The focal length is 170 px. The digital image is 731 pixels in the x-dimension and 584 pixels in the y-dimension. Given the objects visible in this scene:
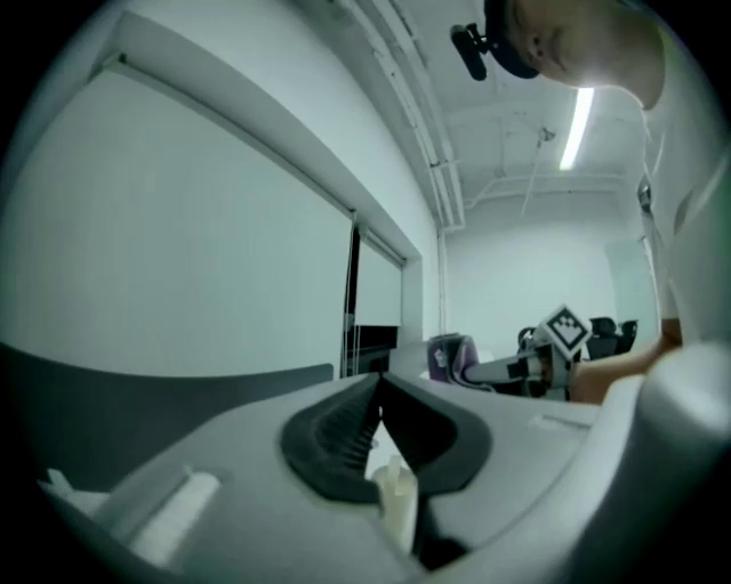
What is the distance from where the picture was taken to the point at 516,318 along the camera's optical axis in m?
2.063

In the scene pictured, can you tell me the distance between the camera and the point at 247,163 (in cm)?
42.5

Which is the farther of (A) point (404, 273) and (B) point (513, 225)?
(B) point (513, 225)

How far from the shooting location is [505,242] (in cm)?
231.4

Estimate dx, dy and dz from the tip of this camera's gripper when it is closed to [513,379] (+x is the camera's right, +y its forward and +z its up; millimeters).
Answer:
(173, 60, -62)

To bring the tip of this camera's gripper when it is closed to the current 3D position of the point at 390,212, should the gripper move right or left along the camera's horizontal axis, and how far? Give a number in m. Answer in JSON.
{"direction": "right", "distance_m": 0.101}

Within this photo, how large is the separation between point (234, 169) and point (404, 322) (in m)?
1.526

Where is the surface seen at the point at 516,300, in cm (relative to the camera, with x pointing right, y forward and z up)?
(212.8, 210.7, -15.5)

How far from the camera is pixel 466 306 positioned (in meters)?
2.460

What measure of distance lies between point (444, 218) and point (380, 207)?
2164 millimetres

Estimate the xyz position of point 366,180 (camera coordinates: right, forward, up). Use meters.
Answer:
(-0.033, 0.790, 0.558)

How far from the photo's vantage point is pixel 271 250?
0.529 metres

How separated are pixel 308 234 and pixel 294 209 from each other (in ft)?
0.386

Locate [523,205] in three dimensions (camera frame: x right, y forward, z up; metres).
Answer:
(2.301, 1.964, 1.288)

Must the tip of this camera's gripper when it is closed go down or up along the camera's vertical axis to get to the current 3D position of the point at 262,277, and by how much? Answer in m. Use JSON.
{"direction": "up", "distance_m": 0.093}

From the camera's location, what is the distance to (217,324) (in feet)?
1.223

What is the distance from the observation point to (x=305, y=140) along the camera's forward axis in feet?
1.672

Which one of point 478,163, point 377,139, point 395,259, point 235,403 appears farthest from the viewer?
point 478,163

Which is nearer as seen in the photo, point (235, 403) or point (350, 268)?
point (235, 403)

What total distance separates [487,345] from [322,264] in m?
2.577

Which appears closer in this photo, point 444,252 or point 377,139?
point 377,139

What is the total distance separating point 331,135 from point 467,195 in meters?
2.951

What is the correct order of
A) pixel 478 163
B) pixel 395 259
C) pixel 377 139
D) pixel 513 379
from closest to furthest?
pixel 513 379 → pixel 377 139 → pixel 395 259 → pixel 478 163

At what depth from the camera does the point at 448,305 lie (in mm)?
2509

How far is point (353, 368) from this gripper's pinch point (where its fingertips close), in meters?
0.900

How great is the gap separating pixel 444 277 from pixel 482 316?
0.824m

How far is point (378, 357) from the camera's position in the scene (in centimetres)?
129.7
